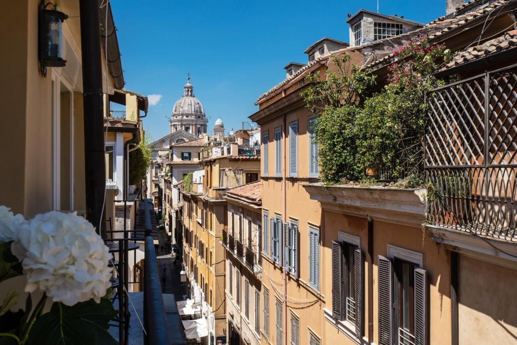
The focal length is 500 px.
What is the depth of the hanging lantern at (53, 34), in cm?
342.8
